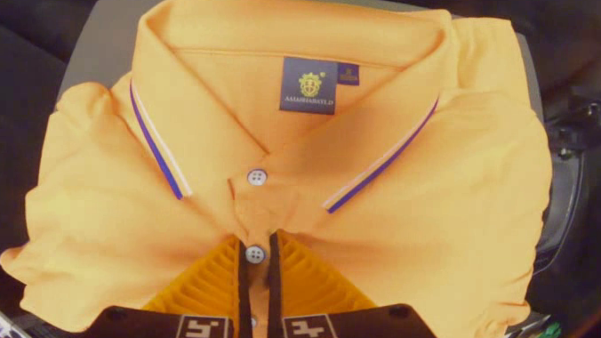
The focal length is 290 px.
**Question:** What is the distance between the camera and the spot at x=313, y=82? Give it in mm.
**Answer:** 136

**Question:** What is the distance between the camera and the spot at x=138, y=268? Give it in mm.
**Answer:** 123

**Question:** What is the distance between the camera and the folded orange polo shirt at x=397, y=193? Give it in mm.
**Answer:** 135

**Question:** What is the distance between the camera and the spot at x=252, y=197? Give it in mm.
**Answer:** 130

**Question:** What is the distance between the camera and the spot at x=199, y=292? Give it in mm.
**Answer:** 90

